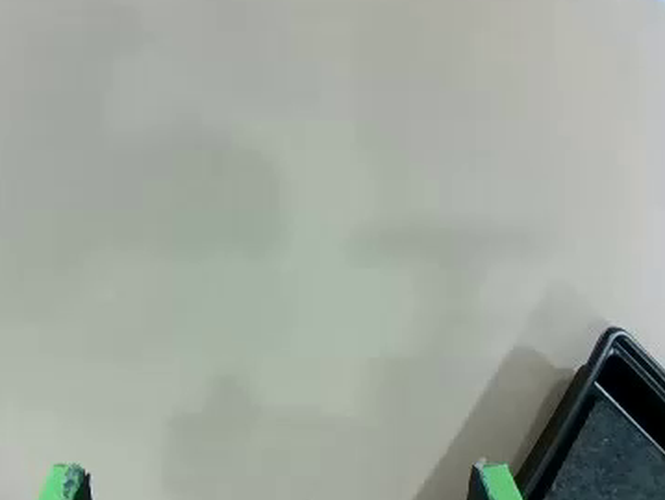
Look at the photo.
please estimate depth for point (67, 104)
(A) 25.4 centimetres
(B) 43.9 centimetres
Answer:
(A) 25.4 centimetres
Along the viewing direction, how far away is point (651, 439)?
(A) 62.5 centimetres
(B) 41.9 centimetres
(C) 28.1 centimetres
(D) 93.4 centimetres
Answer:
(C) 28.1 centimetres
At what distance from the camera does point (436, 87) appear?
(A) 18.7 centimetres
(B) 30.1 centimetres
Answer:
(B) 30.1 centimetres
